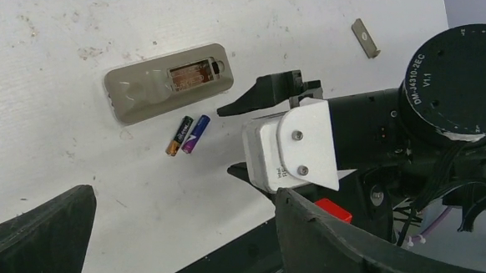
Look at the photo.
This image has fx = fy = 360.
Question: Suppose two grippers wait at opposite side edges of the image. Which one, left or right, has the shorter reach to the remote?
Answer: left

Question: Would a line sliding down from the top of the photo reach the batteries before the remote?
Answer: no

